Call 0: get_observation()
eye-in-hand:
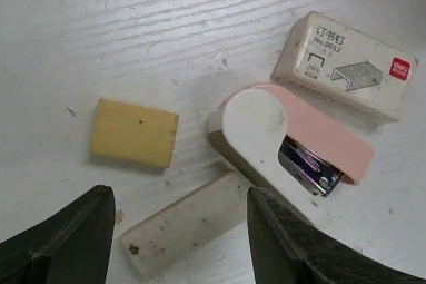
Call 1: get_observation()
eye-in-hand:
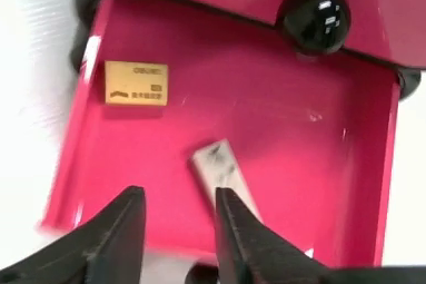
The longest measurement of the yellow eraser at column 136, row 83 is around 0.032 meters.
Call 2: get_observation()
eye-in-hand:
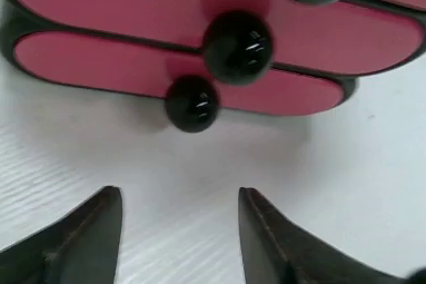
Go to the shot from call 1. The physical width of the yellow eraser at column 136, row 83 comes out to 0.022 meters.
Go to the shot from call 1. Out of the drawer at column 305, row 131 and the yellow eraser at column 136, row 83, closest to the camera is the yellow eraser.
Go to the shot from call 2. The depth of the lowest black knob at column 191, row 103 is 0.217 meters.
